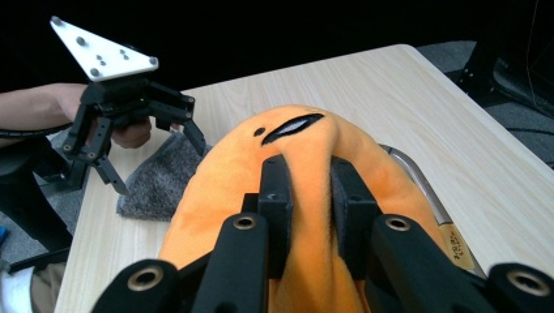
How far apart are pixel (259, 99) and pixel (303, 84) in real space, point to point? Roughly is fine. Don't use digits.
Nine centimetres
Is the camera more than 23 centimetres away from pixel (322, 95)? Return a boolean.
True
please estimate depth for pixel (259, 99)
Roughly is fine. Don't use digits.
Fifty centimetres
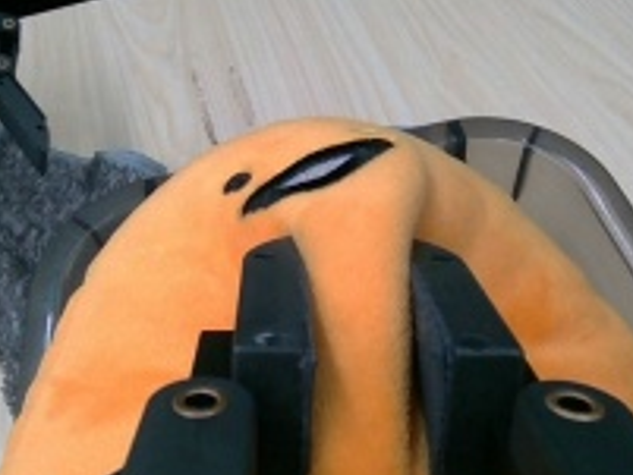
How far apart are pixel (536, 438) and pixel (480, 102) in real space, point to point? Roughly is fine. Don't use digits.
Thirty-six centimetres
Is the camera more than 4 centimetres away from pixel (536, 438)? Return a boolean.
True
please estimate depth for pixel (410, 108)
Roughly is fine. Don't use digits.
Forty centimetres
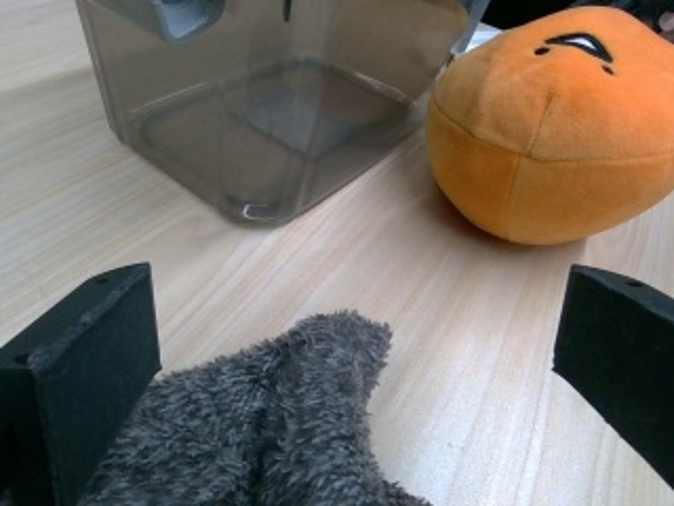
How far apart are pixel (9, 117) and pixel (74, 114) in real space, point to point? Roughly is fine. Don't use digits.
Three centimetres
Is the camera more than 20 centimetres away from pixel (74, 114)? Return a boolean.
True
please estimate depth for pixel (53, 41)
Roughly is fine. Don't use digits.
Thirty-one centimetres
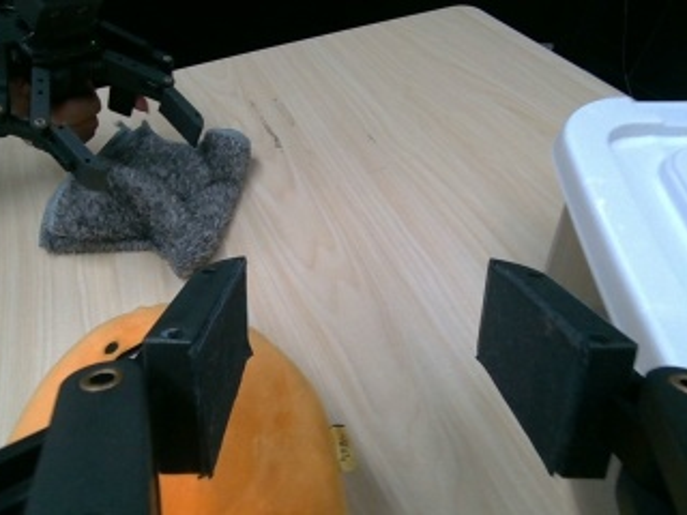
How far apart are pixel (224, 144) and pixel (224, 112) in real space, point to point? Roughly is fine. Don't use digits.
Eleven centimetres
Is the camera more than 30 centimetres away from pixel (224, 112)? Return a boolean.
True
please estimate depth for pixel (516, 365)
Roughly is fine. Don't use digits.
Nine centimetres
